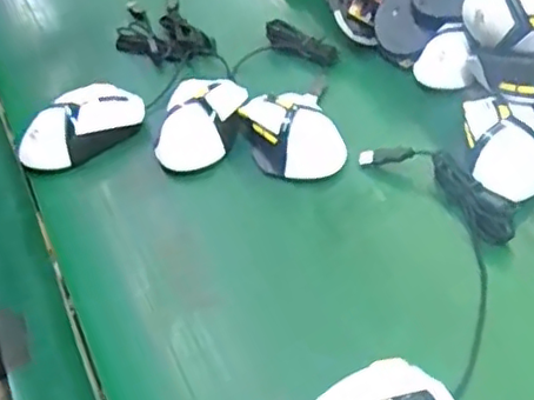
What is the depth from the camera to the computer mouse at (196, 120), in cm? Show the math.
Edges: (215, 79), (184, 174)
Physical size across the view ≈ 9.4 cm
Apparent size = √((215 − 184)² + (174 − 79)²) = 100 px
Focal length ≈ 700 px
Distance = focal length × physical size / apparent size = 700 × 9.4 / 100 = 65.8 cm
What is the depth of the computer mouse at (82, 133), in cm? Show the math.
Edges: (19, 161), (136, 94)
Physical size across the view ≈ 12.9 cm
Apparent size = √((136 − 19)² + (161 − 94)²) = 135 px
Distance = focal length × physical size / apparent size = 700 × 12.9 / 135 = 66.9 cm
